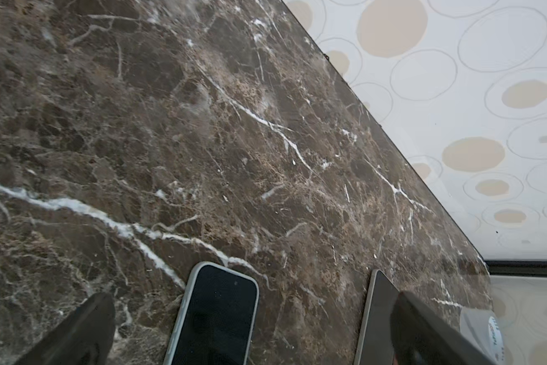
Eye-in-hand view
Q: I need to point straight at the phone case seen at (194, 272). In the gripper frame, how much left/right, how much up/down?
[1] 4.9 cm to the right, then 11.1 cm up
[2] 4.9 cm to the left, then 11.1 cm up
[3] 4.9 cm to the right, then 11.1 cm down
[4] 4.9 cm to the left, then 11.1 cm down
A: 4
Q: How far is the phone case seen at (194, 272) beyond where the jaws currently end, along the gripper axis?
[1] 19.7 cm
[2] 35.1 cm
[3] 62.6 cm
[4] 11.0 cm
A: 4
